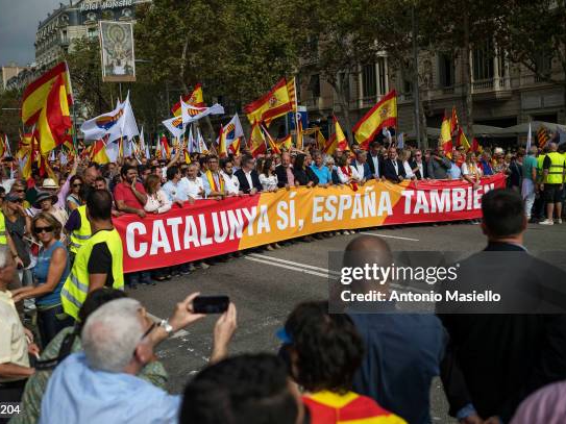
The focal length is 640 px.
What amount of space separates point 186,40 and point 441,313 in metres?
37.5

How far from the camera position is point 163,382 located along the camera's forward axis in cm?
286

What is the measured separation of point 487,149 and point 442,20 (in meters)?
6.79

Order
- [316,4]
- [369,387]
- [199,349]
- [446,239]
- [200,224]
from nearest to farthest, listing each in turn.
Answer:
[369,387]
[199,349]
[200,224]
[446,239]
[316,4]

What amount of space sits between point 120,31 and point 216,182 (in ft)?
64.2

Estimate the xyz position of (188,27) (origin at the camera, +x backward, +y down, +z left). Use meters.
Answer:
(-38.06, -11.01, 5.66)

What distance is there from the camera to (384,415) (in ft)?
7.30

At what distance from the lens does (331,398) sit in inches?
87.0

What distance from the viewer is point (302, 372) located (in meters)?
2.25

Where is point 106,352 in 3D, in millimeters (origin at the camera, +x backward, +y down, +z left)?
(-2363, 523, 654)

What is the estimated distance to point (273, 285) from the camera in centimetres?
888

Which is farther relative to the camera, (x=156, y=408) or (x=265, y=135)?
(x=265, y=135)

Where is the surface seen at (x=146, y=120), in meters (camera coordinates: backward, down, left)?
(-62.10, -8.94, 13.32)

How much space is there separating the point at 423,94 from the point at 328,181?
34.8m

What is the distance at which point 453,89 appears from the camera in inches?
1717

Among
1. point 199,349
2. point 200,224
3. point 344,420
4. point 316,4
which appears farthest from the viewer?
point 316,4

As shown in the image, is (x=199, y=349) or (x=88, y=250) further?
(x=199, y=349)

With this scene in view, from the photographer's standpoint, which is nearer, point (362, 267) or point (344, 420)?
point (344, 420)

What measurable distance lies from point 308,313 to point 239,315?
16.9 ft

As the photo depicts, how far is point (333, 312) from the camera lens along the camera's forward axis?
2573 mm

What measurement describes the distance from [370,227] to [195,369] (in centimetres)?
858

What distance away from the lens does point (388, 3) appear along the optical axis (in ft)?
105

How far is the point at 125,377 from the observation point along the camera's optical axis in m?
2.34
